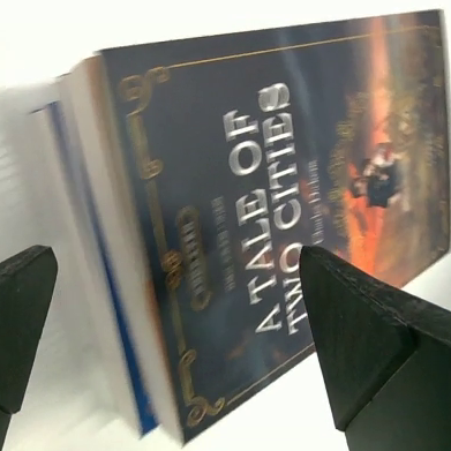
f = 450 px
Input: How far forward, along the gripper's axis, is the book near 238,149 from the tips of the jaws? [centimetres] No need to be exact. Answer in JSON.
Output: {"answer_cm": 4}
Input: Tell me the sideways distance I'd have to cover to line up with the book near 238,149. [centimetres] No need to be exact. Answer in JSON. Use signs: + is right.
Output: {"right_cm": 2}
